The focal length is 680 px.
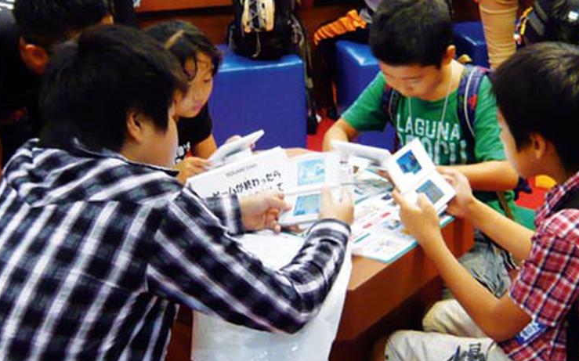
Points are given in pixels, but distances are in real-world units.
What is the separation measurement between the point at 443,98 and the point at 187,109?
615 mm

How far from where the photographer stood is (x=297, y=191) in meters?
1.37

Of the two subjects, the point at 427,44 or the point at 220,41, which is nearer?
the point at 427,44

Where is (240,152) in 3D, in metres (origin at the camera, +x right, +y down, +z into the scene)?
(-0.11, -0.06, 1.57)

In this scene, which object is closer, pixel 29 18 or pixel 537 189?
pixel 29 18

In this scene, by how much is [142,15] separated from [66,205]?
301 centimetres

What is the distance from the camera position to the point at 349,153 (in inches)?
60.7

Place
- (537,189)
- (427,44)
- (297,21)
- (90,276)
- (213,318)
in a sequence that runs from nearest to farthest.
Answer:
1. (90,276)
2. (213,318)
3. (427,44)
4. (537,189)
5. (297,21)

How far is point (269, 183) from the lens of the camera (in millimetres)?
1403

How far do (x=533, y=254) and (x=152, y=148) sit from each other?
62 centimetres

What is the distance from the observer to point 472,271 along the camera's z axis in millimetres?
1517

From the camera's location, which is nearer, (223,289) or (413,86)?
(223,289)

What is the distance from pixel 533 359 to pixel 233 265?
1.86 feet

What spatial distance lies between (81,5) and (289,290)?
955 millimetres

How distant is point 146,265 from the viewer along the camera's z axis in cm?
93

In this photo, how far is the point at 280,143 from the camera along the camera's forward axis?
335 cm

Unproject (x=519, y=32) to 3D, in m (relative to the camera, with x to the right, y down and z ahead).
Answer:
(1.04, -0.67, 3.04)

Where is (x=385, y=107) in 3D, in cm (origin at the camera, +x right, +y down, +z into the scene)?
(26, -19, 181)

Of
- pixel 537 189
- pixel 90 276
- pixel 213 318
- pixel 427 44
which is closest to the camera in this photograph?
pixel 90 276

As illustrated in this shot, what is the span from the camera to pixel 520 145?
1.14m

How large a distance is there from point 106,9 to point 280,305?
966 mm

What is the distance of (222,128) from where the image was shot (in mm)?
3264

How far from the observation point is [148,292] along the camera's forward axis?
96 centimetres
